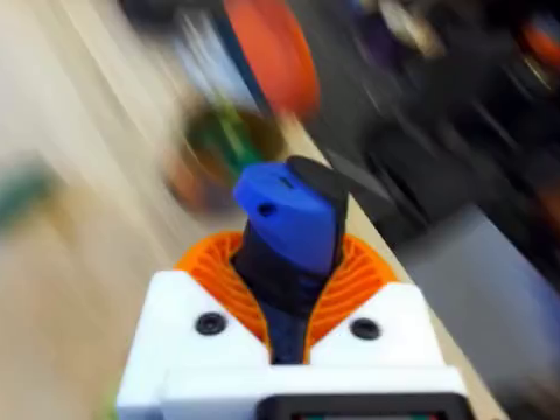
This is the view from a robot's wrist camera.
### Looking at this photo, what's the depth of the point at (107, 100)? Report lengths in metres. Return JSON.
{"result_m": 0.54}

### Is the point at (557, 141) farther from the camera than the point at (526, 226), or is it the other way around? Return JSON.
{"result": "point at (557, 141)"}

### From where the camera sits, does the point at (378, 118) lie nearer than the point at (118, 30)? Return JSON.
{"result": false}

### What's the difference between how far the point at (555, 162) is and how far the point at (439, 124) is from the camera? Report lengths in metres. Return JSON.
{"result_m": 0.40}

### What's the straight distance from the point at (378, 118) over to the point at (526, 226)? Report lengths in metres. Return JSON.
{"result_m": 0.64}

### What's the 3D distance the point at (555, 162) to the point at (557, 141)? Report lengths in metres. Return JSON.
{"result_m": 0.14}

